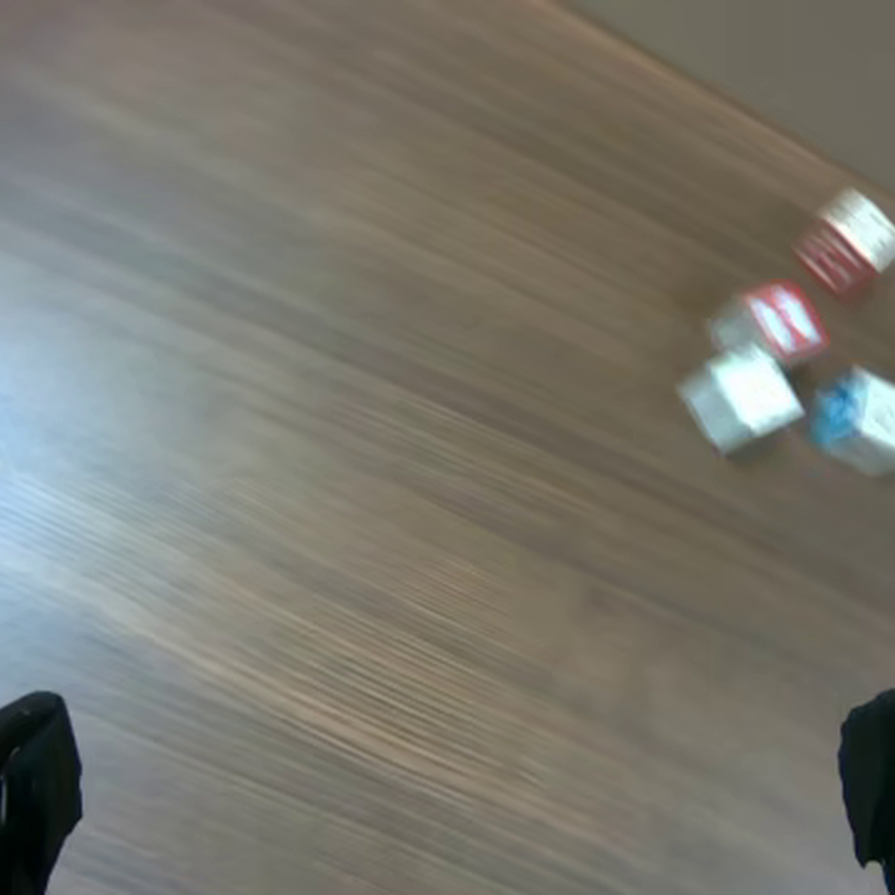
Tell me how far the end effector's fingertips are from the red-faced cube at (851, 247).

approx 371mm

